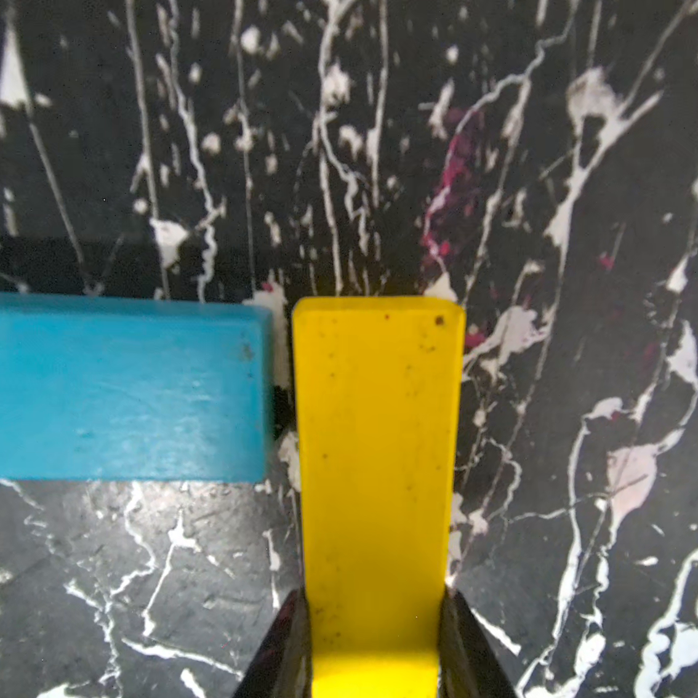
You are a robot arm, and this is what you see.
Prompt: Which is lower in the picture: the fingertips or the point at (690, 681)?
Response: The point at (690, 681) is lower in the picture.

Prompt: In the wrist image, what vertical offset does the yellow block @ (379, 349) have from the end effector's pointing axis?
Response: Shift 6.0 centimetres up to line up.

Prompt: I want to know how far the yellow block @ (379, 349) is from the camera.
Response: The depth is 7.0 centimetres.

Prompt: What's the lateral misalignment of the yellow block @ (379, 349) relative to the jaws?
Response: Approximately 0.1 centimetres left.

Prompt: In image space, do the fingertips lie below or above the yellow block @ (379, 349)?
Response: The fingertips appear below the yellow block @ (379, 349) in the photo.

